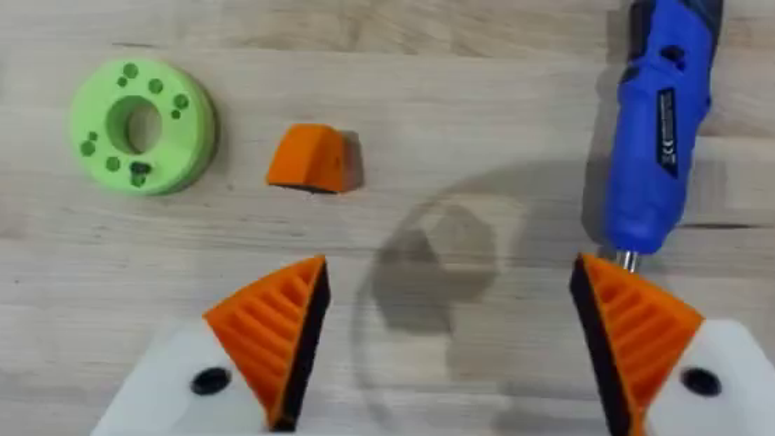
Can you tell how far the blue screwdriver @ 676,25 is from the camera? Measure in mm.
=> 297 mm.
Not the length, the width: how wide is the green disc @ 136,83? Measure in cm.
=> 9.1 cm.
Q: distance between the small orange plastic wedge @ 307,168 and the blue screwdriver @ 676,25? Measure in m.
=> 0.225 m.
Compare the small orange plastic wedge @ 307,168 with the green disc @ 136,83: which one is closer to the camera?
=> The small orange plastic wedge.
